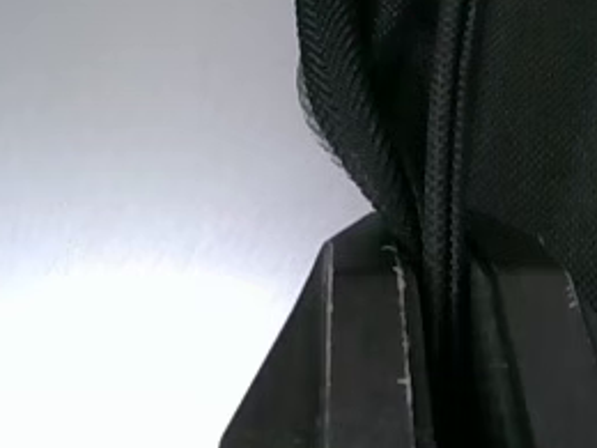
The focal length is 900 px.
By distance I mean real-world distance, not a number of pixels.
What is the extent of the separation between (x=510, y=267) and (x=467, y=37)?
0.071ft

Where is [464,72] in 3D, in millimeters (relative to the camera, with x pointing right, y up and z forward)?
(15, 14, 81)

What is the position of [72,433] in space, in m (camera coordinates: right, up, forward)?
(-0.030, -0.028, 0.125)

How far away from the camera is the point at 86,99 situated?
151 millimetres

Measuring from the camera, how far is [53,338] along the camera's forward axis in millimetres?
132

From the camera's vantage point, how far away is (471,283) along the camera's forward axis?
75mm

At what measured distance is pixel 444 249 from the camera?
0.076 m

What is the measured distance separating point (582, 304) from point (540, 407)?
1.1 cm

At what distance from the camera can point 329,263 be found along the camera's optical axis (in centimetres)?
7.7

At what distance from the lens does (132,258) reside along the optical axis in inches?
5.33

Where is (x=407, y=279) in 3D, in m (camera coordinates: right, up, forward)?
(0.009, -0.004, 0.074)

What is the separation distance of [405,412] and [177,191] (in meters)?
0.082

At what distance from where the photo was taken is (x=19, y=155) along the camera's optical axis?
5.83 inches

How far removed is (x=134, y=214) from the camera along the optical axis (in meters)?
0.139

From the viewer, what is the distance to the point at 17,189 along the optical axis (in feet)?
0.475
